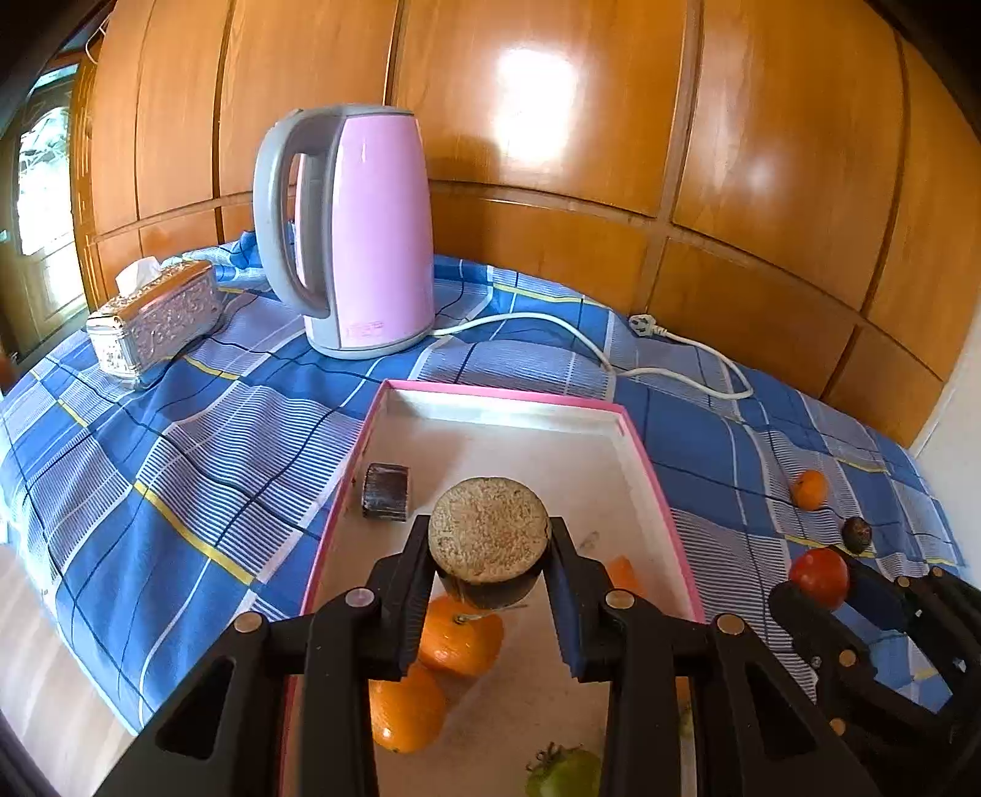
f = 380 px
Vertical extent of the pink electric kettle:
22.8 cm
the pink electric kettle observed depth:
29.9 cm
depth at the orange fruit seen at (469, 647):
13.2 cm
